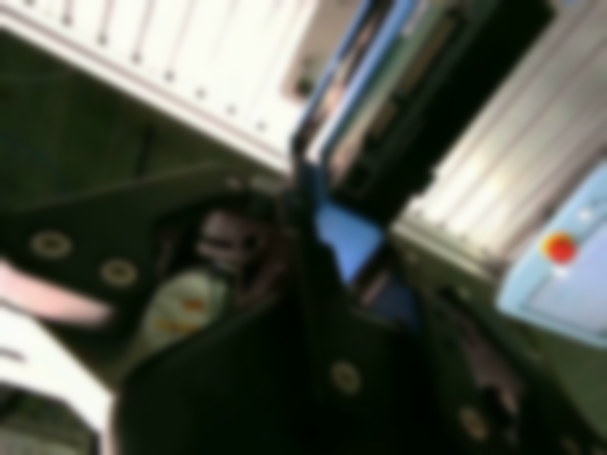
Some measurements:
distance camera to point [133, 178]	55.3 inches.
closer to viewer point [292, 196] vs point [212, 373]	Point [212, 373].
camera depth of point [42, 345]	2.7 inches.
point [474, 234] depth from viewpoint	20.5 inches.
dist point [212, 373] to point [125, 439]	0.6 inches.
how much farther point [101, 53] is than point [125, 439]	14.8 inches.
